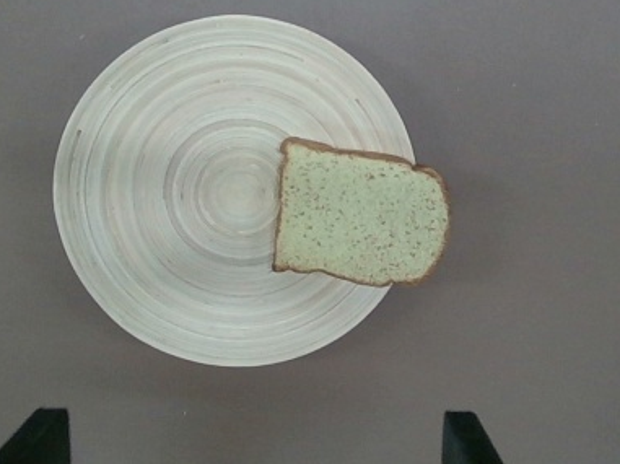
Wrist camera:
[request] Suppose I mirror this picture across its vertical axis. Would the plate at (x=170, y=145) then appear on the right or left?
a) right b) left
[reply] a) right
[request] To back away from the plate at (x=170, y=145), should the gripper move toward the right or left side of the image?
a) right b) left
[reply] a) right
